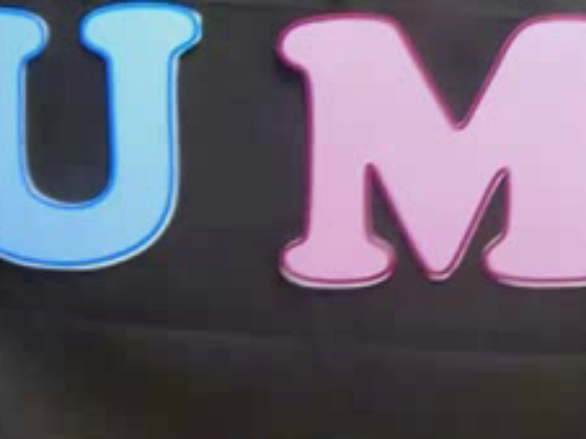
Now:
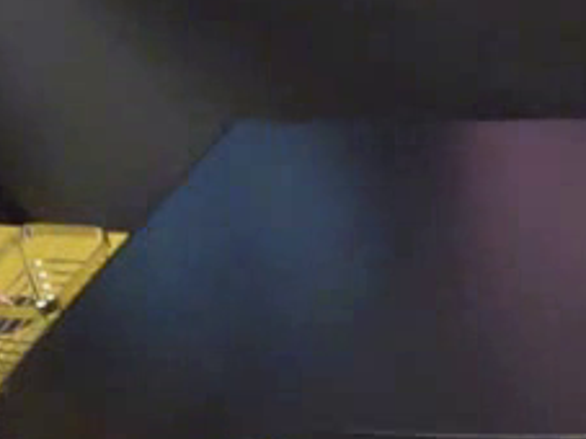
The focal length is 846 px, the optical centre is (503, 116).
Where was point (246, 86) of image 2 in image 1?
out of view
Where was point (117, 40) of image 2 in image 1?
[31, 392]
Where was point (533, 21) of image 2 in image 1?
[351, 413]
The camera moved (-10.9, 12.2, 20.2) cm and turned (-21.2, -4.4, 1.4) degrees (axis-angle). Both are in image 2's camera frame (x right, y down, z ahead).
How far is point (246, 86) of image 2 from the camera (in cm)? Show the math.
Match in image 1: out of view, so can't triangulate
Depth ~ 69.5 cm
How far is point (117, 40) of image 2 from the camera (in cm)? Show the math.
Match in image 1: (31, 392)
Lens distortion: too large to triangulate
Depth ~ 67.3 cm
